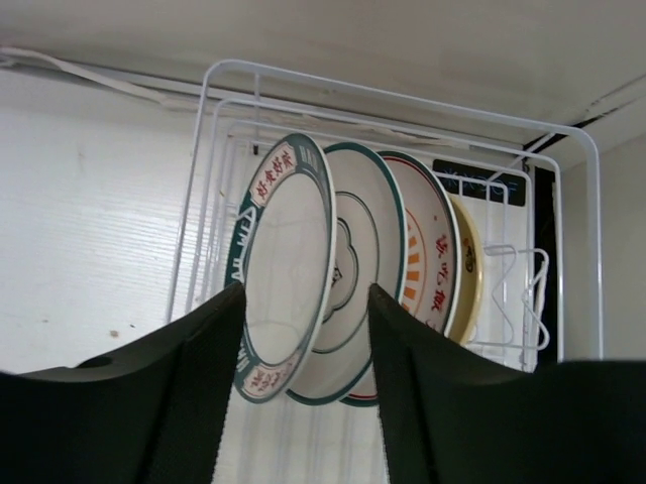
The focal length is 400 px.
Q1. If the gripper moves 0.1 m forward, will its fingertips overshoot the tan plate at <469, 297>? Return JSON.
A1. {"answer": true}

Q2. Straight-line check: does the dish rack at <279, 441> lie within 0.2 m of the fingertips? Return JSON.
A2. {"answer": false}

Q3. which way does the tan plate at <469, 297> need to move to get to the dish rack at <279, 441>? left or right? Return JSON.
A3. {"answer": "left"}

